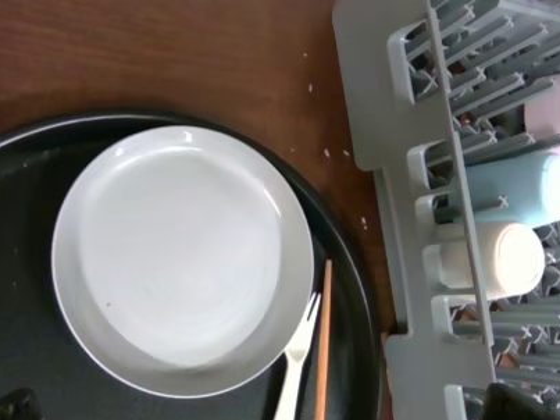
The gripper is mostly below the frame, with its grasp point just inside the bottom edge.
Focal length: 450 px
- the light blue cup seen at (534, 180) offset left or right of the jaws (millimeters): right: 221
- axial distance tip to the light blue cup seen at (534, 180) (millimeters): 285
